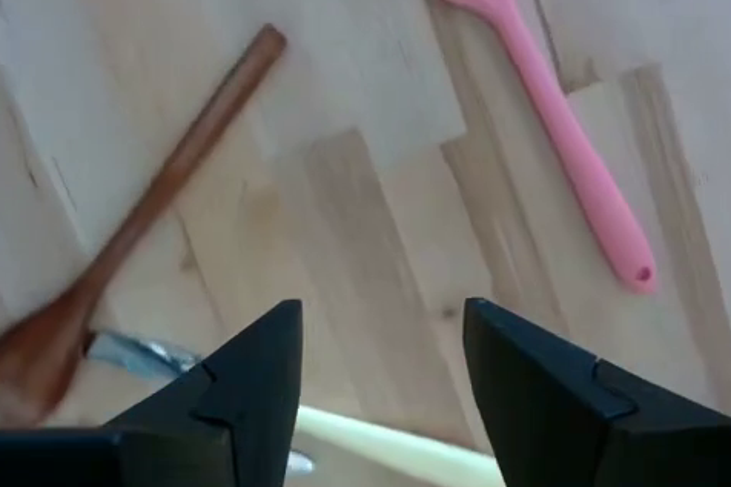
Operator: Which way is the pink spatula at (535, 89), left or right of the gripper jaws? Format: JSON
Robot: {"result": "right"}
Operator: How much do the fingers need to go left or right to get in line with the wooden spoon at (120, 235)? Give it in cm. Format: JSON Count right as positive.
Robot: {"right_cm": -11.0}
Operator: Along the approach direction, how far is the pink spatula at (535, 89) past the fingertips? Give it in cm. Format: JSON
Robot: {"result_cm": 12.6}
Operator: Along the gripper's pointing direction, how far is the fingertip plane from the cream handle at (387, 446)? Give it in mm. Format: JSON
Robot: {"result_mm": 85}
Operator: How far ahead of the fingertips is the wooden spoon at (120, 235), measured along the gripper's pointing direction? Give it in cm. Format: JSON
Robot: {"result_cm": 11.0}
